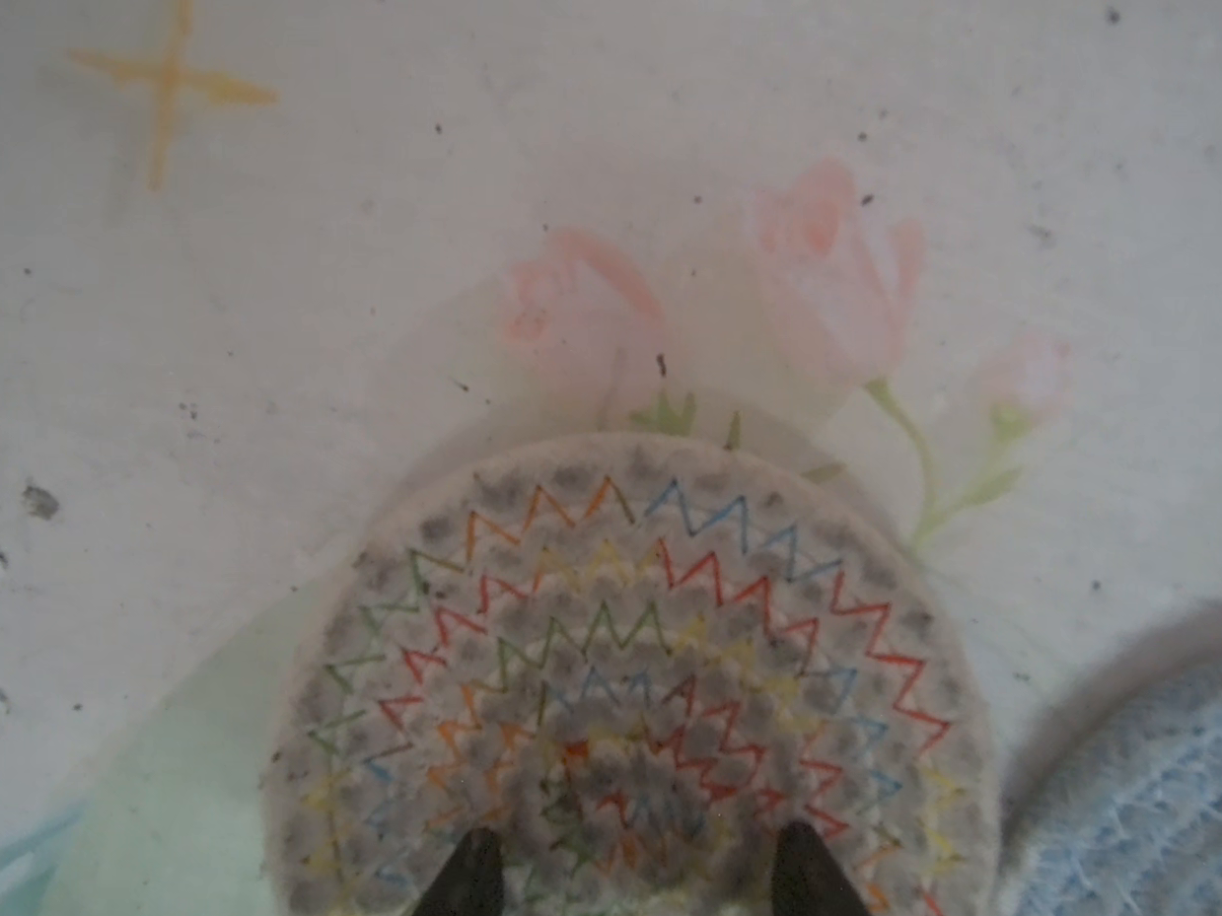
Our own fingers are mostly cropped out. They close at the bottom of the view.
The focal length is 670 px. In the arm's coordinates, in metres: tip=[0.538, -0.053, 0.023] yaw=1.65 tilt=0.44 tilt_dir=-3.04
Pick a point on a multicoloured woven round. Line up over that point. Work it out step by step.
Multicoloured woven round: at (630, 658)
Where the gripper would land: (637, 861)
Error right in the image ≈ -0.001 m
Error up in the image ≈ 0.028 m
Image right, in the arm's axes = (cos(yaw), sin(yaw)) = (cos(1.65), sin(1.65)) = (-0.079, 0.997)
Image up, in the arm's axes = (-sin(yaw), cos(yaw)) = (-0.997, -0.079)
Move = error right · image right + error up · image up = -0.001 · (-0.079, 0.997) + 0.028 · (-0.997, -0.079) = (-0.028, -0.003) m
Goal = tip + move = (0.538, -0.053) + (-0.028, -0.003) = (0.510, -0.056) m
Distance to move = √((-0.028)² + (-0.003)²) = 0.028 m
Already lined up (within 0.02 m)? 0.028 ≥ 0.02, so no
